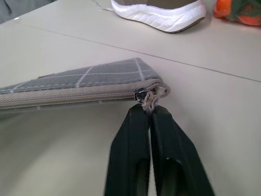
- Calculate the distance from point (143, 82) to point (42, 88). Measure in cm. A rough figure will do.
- Approximately 6 cm.
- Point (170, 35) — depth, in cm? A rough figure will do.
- About 30 cm.
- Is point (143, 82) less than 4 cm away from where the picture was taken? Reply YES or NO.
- NO
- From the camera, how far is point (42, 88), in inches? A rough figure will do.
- 3 in or so.
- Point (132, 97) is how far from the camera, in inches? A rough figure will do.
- Estimated at 3 in.
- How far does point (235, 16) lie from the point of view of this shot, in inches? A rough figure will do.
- Around 11 in.
